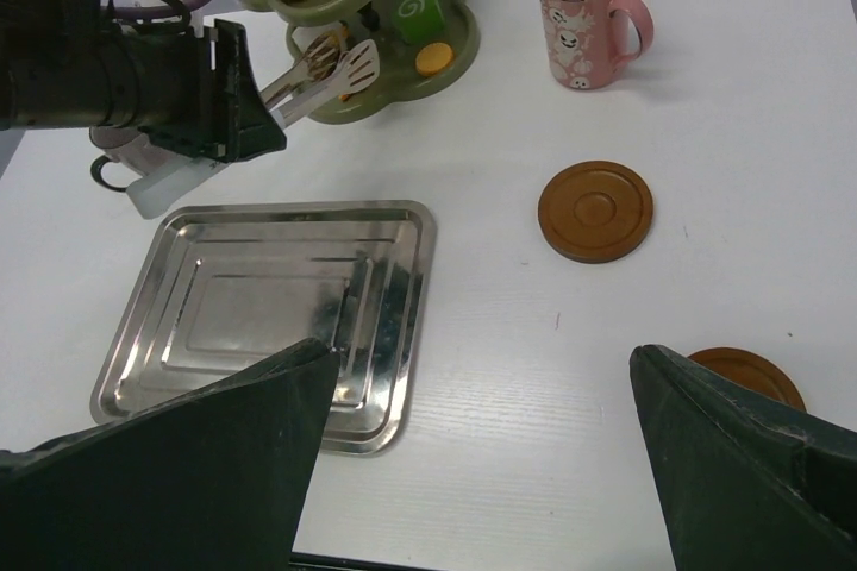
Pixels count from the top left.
Query: Which direction of camera yaw, left or right, would bring the pink mug at 583,23 closer to the middle of the image?
Result: right
Query: Is the strip of image to the left of the pink mug at 583,23 wider than the strip to its right?
Result: yes
